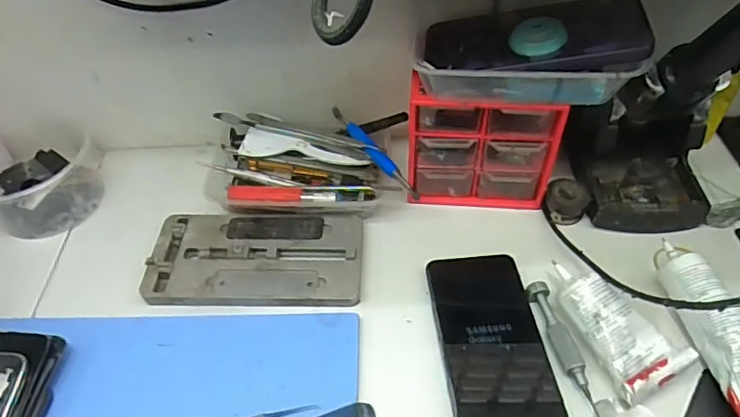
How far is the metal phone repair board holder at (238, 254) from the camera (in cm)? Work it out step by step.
Edge pixels: (145, 261), (362, 260)
Real size across the line of sight: about 18.6 cm
Size in pixels = sqrt((362 - 145)^2 + (261 - 260)^2) = 217 px
Focal length: about 540 px
Depth = focal length * real size / size in pixels = 540 * 18.6 / 217 = 46.3 cm
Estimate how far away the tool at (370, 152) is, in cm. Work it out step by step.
Edge pixels: (332, 108), (418, 199)
Real size across the line of sight: about 11.5 cm
Size in pixels = sqrt((418 - 332)^2 + (199 - 108)^2) = 125 px
Depth = focal length * real size / size in pixels = 540 * 11.5 / 125 = 49.7 cm
